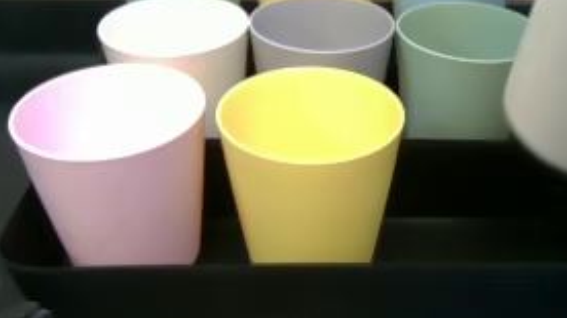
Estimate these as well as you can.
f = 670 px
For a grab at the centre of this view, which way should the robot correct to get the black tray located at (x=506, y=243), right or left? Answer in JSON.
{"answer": "right"}

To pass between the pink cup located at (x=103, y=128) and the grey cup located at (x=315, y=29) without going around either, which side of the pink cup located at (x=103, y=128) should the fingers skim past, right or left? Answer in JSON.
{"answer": "right"}

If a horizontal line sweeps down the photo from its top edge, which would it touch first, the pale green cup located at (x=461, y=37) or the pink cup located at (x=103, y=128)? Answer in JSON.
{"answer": "the pale green cup"}

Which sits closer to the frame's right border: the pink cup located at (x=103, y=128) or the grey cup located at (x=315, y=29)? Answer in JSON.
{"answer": "the grey cup"}

